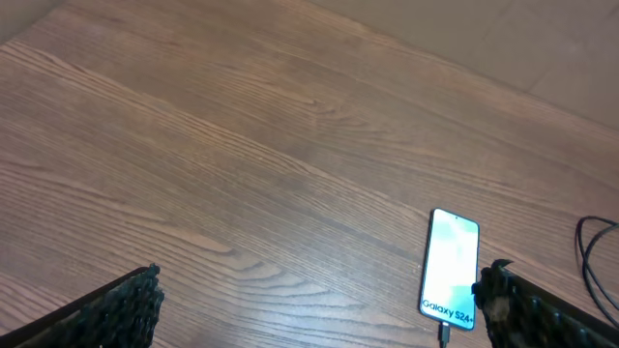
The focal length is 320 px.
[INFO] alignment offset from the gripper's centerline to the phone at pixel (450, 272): 19.5 cm right and 24.1 cm down.
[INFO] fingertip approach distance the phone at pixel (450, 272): 26.1 cm.
